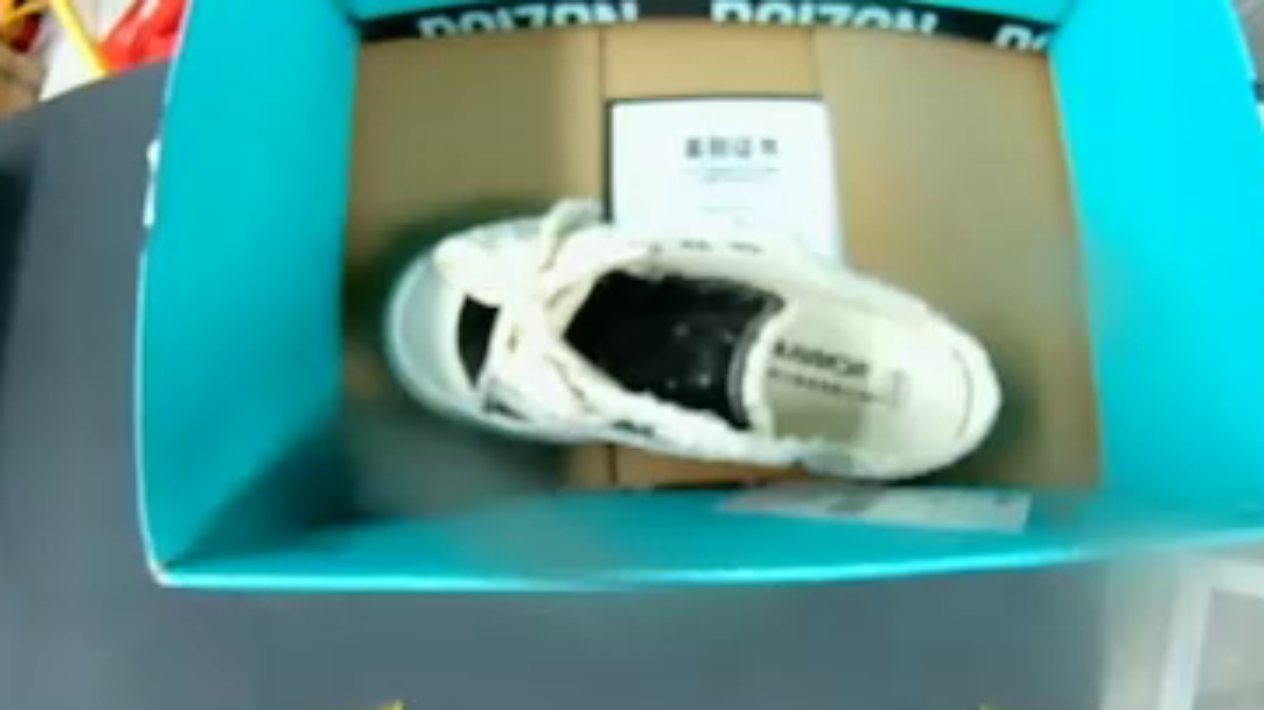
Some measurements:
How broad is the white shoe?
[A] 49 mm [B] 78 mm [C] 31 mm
B
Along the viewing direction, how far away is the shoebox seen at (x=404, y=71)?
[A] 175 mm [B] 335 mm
B
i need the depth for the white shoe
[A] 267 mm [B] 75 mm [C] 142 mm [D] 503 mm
A
